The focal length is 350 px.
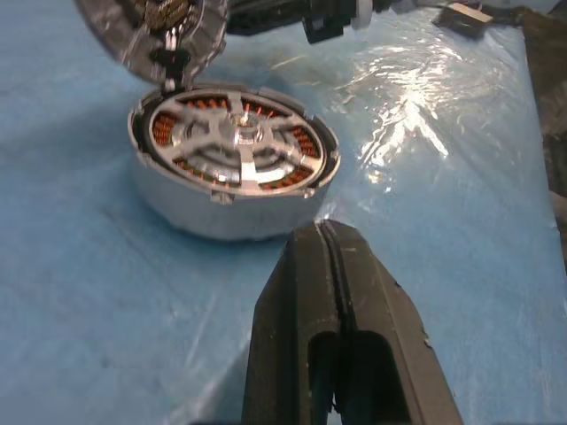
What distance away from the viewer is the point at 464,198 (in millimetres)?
207

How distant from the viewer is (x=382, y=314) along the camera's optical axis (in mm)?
62

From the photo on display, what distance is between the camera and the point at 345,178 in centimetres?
20.0

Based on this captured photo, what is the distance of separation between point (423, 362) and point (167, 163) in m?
0.112

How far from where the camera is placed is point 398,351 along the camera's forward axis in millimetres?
56

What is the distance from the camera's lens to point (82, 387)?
3.93 inches

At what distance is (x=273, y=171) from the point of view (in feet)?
0.499

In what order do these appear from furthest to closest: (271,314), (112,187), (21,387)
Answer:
(112,187) > (21,387) > (271,314)

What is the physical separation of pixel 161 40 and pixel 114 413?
0.156 meters

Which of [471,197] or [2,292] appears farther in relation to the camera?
[471,197]

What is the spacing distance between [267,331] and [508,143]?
289 mm

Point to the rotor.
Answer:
[236, 138]

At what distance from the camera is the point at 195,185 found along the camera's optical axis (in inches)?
5.02

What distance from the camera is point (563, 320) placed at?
0.153 metres

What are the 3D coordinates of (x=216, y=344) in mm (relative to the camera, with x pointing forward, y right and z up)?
(117, -23, -44)

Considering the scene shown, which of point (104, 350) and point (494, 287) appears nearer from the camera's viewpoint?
point (104, 350)

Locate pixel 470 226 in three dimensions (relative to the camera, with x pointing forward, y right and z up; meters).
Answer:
(0.190, 0.103, -0.007)

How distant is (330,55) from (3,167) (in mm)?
285
